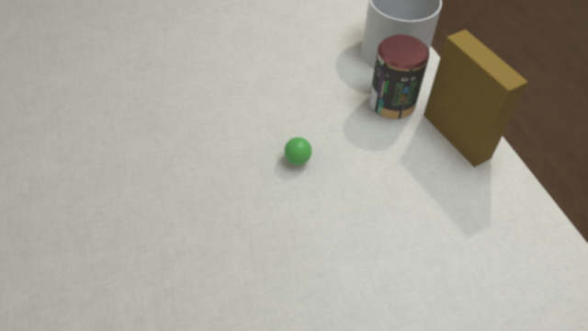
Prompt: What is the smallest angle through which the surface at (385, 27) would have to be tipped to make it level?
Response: 90 deg

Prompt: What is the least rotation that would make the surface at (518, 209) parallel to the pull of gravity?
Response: 90 deg

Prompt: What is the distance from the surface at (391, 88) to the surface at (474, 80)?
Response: 4.8 inches

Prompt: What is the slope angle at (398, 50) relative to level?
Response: 0 deg

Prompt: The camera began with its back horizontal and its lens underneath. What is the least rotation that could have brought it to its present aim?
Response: 38 deg

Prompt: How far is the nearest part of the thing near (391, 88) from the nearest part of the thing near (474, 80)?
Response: 0.6 inches

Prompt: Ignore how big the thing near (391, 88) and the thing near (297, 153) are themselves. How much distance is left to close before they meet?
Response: 5.2 inches

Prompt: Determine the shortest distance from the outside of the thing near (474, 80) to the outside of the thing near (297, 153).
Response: 7.7 inches

